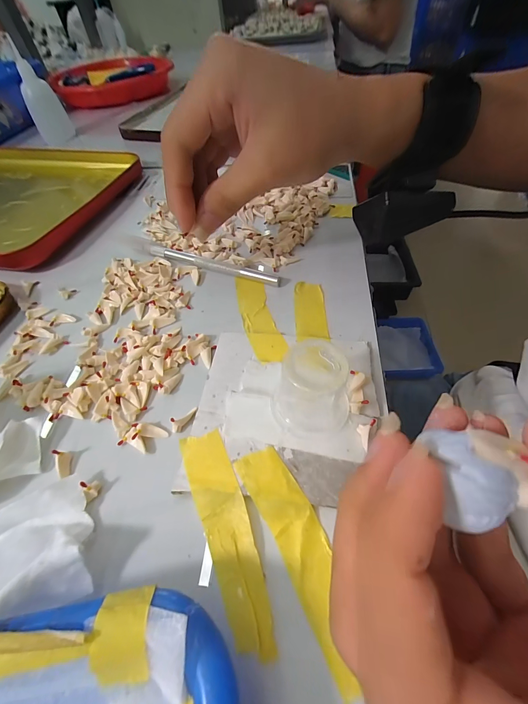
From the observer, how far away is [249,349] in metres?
0.179

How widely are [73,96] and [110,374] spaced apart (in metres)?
0.585

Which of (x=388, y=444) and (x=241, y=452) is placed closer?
(x=388, y=444)

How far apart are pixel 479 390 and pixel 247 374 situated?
27.1 cm

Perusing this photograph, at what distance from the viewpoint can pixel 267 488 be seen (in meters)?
0.131

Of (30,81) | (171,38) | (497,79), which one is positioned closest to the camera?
(497,79)

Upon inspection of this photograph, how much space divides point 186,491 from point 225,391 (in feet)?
0.171

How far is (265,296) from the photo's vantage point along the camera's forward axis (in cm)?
20.8

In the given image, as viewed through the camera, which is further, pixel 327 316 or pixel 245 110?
pixel 327 316

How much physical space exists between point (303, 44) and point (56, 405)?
1023 millimetres

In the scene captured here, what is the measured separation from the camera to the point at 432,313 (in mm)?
1457

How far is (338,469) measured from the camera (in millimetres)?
135

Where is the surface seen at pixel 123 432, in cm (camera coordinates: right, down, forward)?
(-7.1, 4.0, 15.2)

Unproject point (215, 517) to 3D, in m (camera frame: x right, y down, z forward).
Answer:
(-0.021, 0.070, 0.128)

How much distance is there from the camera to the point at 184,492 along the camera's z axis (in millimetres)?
132

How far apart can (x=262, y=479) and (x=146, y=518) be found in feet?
0.173

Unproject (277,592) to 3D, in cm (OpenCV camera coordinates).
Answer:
(0.5, 9.0, 11.3)

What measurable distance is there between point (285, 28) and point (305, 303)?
3.151 ft

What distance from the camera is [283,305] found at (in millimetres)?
205

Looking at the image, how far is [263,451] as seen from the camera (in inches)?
5.54

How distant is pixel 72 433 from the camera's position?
0.513ft

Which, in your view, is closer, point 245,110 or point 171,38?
point 245,110

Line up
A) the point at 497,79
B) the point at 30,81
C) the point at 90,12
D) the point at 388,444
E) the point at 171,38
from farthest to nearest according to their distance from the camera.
1. the point at 171,38
2. the point at 90,12
3. the point at 30,81
4. the point at 497,79
5. the point at 388,444
